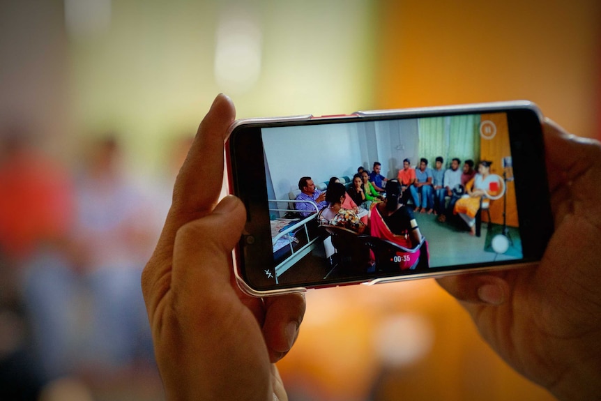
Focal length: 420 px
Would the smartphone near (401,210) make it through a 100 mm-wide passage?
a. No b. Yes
b. Yes
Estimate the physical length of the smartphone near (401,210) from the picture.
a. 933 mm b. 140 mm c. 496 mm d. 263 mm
b. 140 mm
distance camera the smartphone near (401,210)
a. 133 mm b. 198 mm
b. 198 mm
